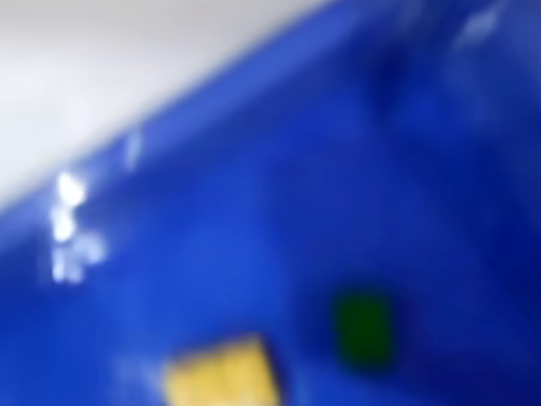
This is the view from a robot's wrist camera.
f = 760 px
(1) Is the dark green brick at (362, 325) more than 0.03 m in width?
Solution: No.
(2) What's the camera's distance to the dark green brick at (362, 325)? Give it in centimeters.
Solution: Approx. 18.0 cm.
